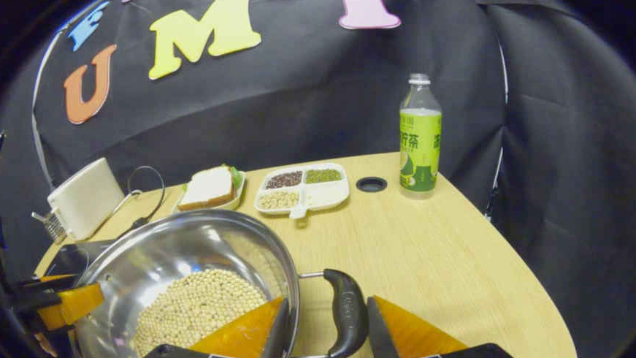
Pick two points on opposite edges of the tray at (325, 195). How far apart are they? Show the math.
Actual size ≈ 16.9 cm
Edges: (254, 199), (347, 183)
Size in the image = √((347 - 254)² + (199 - 183)²) = 94 px
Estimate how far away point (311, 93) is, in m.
0.572
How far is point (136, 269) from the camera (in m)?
0.216
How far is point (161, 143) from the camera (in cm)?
59.7
